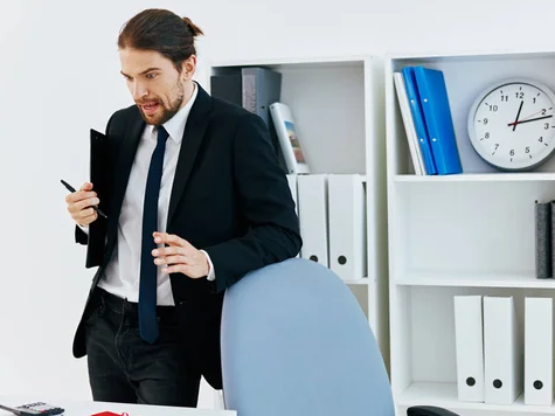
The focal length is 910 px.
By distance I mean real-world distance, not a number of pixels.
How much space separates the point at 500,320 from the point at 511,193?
0.50m

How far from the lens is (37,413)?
6.16 feet

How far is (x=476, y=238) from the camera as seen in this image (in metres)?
3.34

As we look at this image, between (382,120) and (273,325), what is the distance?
4.54ft

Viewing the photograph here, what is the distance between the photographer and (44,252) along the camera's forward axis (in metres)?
3.92

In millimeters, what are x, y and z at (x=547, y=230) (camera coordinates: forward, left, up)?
(3068, -906, -76)

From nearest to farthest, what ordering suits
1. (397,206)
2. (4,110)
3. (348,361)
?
(348,361) → (397,206) → (4,110)

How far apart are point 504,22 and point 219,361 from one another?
1.72 metres

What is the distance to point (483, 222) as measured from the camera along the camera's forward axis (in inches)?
131

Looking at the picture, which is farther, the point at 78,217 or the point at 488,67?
the point at 488,67

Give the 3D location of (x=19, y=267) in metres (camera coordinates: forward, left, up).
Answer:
(3.96, 1.12, -0.25)

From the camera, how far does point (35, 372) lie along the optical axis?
3.96 m

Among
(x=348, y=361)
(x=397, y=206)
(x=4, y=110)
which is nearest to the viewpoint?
(x=348, y=361)

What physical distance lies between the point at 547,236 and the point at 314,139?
94 centimetres

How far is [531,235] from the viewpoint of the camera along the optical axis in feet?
10.8

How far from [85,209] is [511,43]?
5.74 feet

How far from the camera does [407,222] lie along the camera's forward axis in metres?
3.38

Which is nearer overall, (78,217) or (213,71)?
(78,217)

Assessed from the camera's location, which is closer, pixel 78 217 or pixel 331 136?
pixel 78 217

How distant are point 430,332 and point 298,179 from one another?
79 centimetres

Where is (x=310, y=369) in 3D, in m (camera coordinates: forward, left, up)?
(2.19, -0.08, -0.39)

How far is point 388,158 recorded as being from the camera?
3144 mm

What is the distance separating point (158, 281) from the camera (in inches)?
90.2
